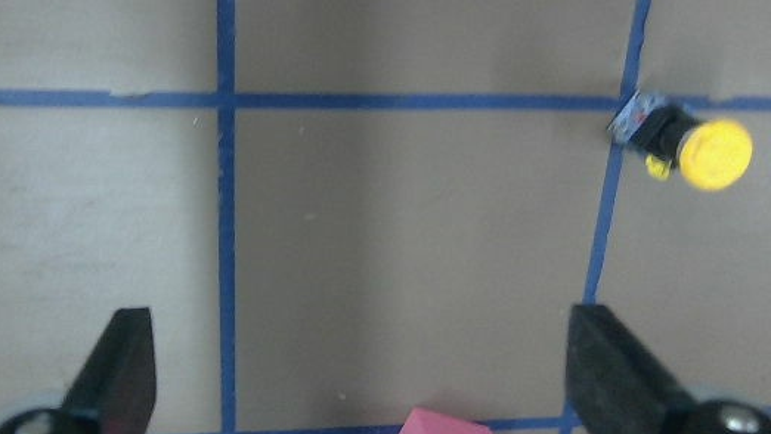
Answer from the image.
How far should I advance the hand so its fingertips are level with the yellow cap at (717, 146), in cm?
Along where the gripper points, the separation between its tips and the yellow cap at (717, 146) is 19.9 centimetres.

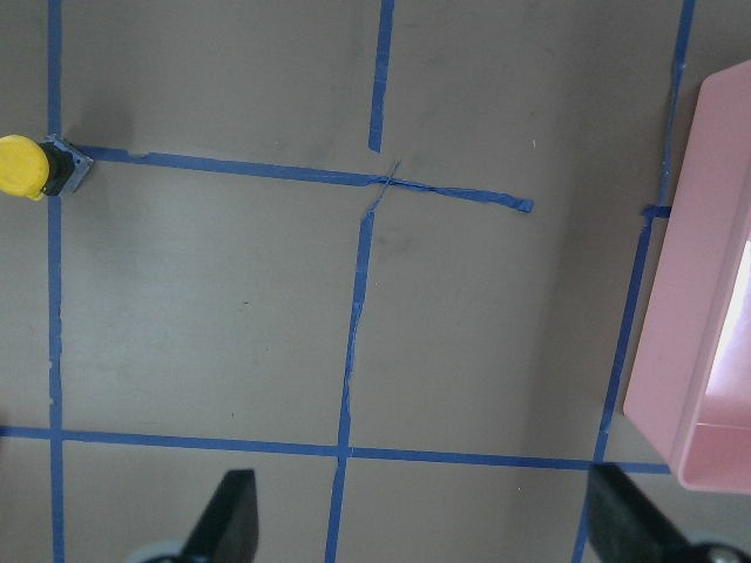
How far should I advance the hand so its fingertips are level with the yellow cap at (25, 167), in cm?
Along where the gripper points, the separation between its tips and the yellow cap at (25, 167) is 19.6 centimetres.

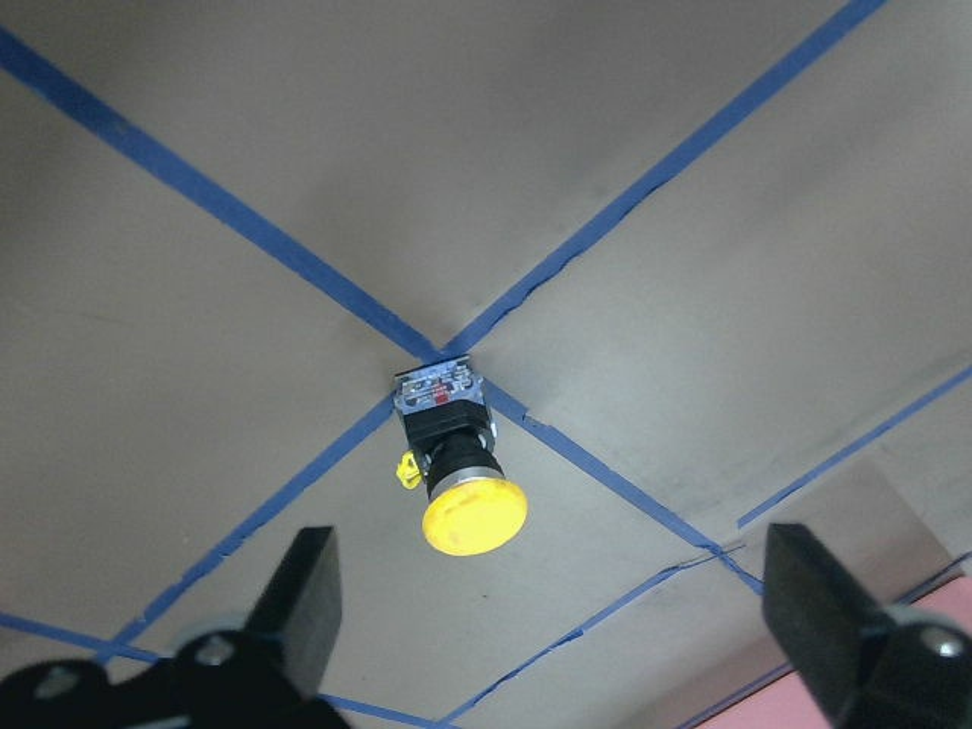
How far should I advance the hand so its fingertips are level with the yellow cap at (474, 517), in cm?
Along where the gripper points, the separation between its tips and the yellow cap at (474, 517) is 7.1 centimetres.

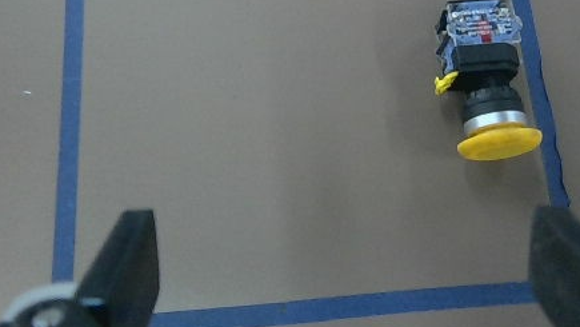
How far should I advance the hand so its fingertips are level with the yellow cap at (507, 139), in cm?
Along where the gripper points, the separation between its tips and the yellow cap at (507, 139) is 12.7 centimetres.

